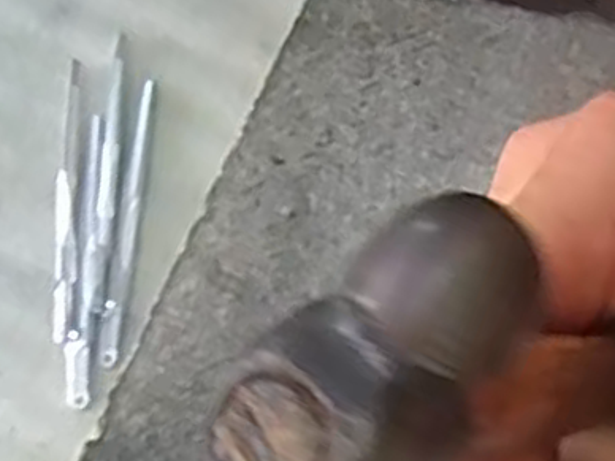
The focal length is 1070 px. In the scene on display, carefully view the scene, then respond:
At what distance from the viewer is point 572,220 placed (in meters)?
0.154

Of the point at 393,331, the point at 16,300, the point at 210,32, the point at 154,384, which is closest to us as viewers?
the point at 393,331

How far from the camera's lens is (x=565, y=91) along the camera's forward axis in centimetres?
32.4

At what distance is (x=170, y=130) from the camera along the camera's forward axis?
378mm

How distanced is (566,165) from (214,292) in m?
0.158

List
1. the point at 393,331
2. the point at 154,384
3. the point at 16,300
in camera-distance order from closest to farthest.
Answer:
the point at 393,331
the point at 154,384
the point at 16,300

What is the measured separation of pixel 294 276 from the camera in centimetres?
30.3

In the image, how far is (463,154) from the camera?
316 mm

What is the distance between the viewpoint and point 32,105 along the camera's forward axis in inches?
14.90

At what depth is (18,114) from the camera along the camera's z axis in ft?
1.239

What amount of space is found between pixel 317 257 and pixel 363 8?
0.082m

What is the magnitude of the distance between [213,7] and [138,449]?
7.02 inches

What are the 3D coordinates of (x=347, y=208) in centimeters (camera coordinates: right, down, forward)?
(1.2, -0.6, 31.0)

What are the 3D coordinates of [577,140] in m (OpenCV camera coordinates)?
(0.041, -0.014, 0.161)

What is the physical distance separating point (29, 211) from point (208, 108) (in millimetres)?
72

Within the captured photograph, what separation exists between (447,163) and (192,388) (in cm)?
9.9

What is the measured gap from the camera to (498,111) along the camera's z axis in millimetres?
322

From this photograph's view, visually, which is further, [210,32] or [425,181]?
[210,32]

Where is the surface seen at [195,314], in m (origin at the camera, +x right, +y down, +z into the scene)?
(-0.031, 0.023, 0.298)

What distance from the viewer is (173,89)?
1.248 ft

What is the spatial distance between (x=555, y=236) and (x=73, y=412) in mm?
224

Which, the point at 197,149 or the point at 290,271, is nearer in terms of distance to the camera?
the point at 290,271
